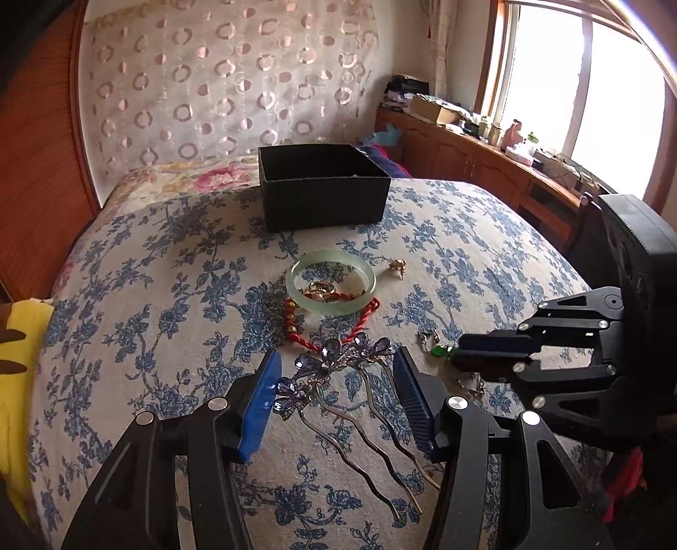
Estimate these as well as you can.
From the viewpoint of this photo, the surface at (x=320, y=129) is 1863 millimeters away.
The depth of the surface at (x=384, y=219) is 295 millimeters.
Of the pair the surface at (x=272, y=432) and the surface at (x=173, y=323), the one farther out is the surface at (x=173, y=323).
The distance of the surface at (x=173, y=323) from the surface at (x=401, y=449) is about 178 millimeters.
